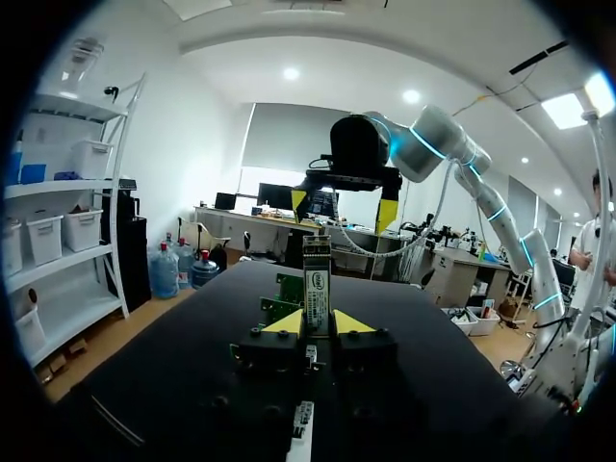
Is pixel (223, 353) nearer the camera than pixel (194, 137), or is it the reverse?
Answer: Closer: pixel (223, 353)
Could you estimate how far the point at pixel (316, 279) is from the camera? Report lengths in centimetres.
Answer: Close to 11 centimeters.
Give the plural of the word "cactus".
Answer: Cacti or cactuses.
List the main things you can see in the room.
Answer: I can see a white robot arm, grippers with yellow tips, a small labelled stick, green circuit boards, a dark table, white shelves with bins, large water bottles, desks, monitors and part of a person.
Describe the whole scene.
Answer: A gripper with yellow fingertips holds a small labelled stick upright over a dark table, with green circuit boards behind it. A white robot arm with glowing blue rings reaches in from the right, carrying another gripper. The bright room around them has white shelves, water bottles, and desks with monitors.
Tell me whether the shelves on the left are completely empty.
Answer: No, the shelves on the left have bins and other items on them.
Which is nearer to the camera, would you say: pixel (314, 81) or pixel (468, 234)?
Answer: Pixel (314, 81) is the nearer one.
